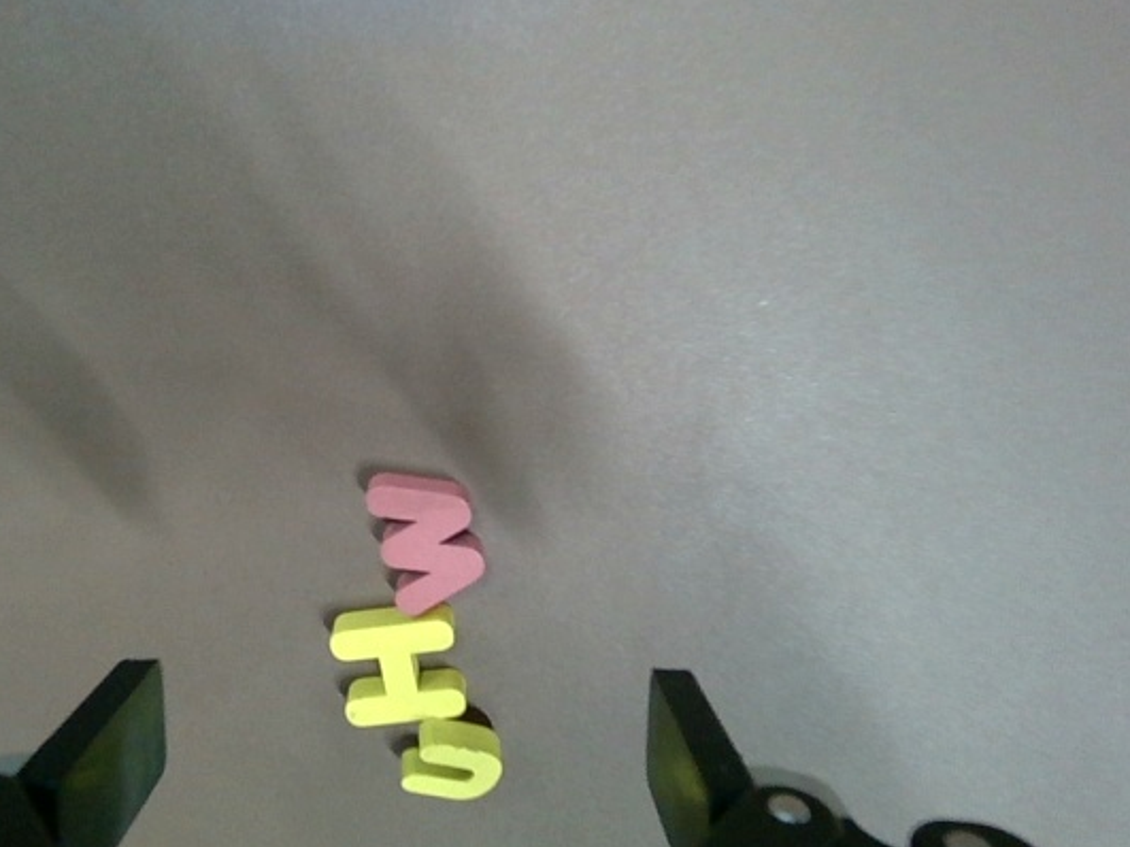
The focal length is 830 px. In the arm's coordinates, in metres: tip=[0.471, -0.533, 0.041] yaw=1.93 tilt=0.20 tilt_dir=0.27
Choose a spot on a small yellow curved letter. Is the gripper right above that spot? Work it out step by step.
Small yellow curved letter: pixel (454, 754)
Where the gripper would land: (419, 608)
Offset right in the image ≈ 0.008 m
Offset up in the image ≈ -0.041 m
Image right, in the arm's axes = (cos(yaw), sin(yaw)) = (cos(1.93), sin(1.93)) = (-0.352, 0.936)
Image up, in the arm's axes = (-sin(yaw), cos(yaw)) = (-0.936, -0.352)
Move = offset right * image right + offset up * image up = 0.008 * (-0.352, 0.936) + (-0.041) * (-0.936, -0.352) = (0.036, 0.022) m
Goal = tip + move = (0.471, -0.533) + (0.036, 0.022) = (0.507, -0.511) m
Distance to move = sqrt(0.036^2 + 0.022^2) = 0.042 m
Lined up (within 0.02 m)? 0.042 >= 0.02, so no
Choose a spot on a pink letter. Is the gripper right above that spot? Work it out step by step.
Pink letter: pixel (426, 543)
Where the gripper would land: (419, 608)
Offset right in the image ≈ 0.002 m
Offset up in the image ≈ 0.017 m
Image right, in the arm's axes = (cos(yaw), sin(yaw)) = (cos(1.93), sin(1.93)) = (-0.352, 0.936)
Image up, in the arm's axes = (-sin(yaw), cos(yaw)) = (-0.936, -0.352)
Move = offset right * image right + offset up * image up = 0.002 * (-0.352, 0.936) + 0.017 * (-0.936, -0.352) = (-0.017, -0.004) m
Goal = tip + move = (0.471, -0.533) + (-0.017, -0.004) = (0.454, -0.537) m
Distance to move = sqrt((-0.017)^2 + (-0.004)^2) = 0.017 m
Lined up (within 0.02 m)? 0.017 < 0.02, so yes
